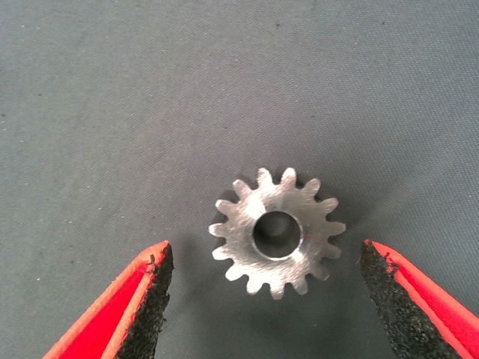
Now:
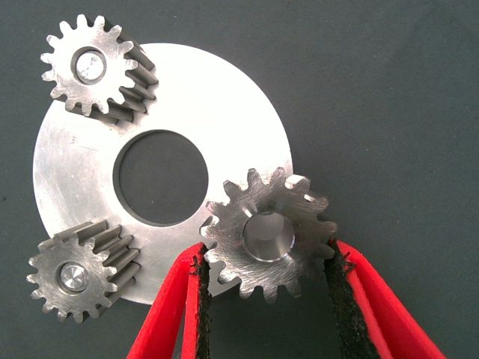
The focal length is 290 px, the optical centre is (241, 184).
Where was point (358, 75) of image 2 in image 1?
out of view
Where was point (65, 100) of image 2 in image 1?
out of view
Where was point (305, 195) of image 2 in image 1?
moved
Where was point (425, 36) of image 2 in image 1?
out of view
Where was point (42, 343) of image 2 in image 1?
out of view
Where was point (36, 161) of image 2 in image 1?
out of view
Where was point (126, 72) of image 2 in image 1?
out of view
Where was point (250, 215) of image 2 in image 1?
moved
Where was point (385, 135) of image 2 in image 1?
out of view
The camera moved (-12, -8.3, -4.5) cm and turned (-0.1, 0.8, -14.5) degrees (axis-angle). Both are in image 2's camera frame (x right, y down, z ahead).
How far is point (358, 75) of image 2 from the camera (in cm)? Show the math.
In image 1: out of view, so can't triangulate
Estimated depth ≈ 14.4 cm
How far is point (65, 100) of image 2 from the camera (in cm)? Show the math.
In image 1: out of view, so can't triangulate
Estimated depth ≈ 12.5 cm
